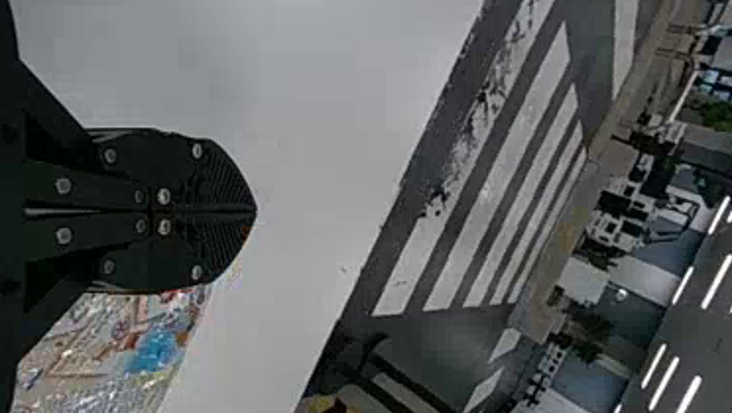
What's the depth to pixel [406, 225] in m? Answer in a sentence. -> The z-distance from the camera to pixel [406, 225] is 2.26 m.
What's the depth to pixel [626, 170] in m? Answer in a sentence. -> The z-distance from the camera to pixel [626, 170] is 5.81 m.
What's the depth to pixel [488, 295] in m? Answer in a sentence. -> The z-distance from the camera to pixel [488, 295] is 4.46 m.
What's the depth to pixel [272, 97] in m? Answer in a sentence. -> The z-distance from the camera to pixel [272, 97] is 0.30 m.
What's the depth to pixel [605, 8] in m? Answer in a sentence. -> The z-distance from the camera to pixel [605, 8] is 3.53 m.
What's the depth to pixel [56, 34] in m? Answer in a sentence. -> The z-distance from the camera to pixel [56, 34] is 0.19 m.
How far is pixel [626, 170] located from pixel [56, 34] in m? Answer in a sentence. -> Measured point to point, pixel [626, 170] and pixel [56, 34] are 6.79 m apart.
Find out if pixel [463, 213] is farther than 6.4 m from the camera -> No
